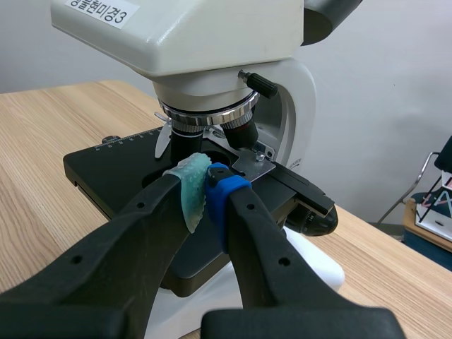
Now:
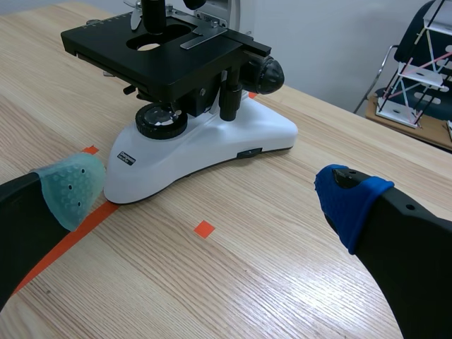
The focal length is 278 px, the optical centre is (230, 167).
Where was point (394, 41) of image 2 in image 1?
[433, 146]
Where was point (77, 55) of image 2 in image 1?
[77, 186]
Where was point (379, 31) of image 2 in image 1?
[417, 135]
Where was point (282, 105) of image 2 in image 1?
hidden
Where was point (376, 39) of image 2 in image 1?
[414, 143]
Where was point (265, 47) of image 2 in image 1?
[326, 201]
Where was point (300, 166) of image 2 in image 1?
hidden
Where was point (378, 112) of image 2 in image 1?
[419, 222]
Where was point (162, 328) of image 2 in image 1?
out of view
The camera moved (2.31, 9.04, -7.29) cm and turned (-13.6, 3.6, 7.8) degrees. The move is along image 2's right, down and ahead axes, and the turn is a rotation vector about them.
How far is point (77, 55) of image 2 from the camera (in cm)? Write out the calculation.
Match in image 1: (77, 186)
Lens distortion: small
With the camera's turn undone = (77, 186) rotated by (13.6, -3.6, -7.8) degrees = (53, 142)
Parallax in y = 142 - 55 = 87 px
Pixels from centre = 142 - 167 = -25 px
Depth = (focal length × move down - pixels from centre × move ahead) / parallax = (278 × 9.04 - (-25) × (-7.29)) / 87 = (2513.12 - 182.25) / 87 = 2330.87 / 87 = 26.8 cm
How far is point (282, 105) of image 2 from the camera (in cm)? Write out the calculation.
Match in image 1: hidden, so can't triangulate
Depth by eye ≈ 55.4 cm
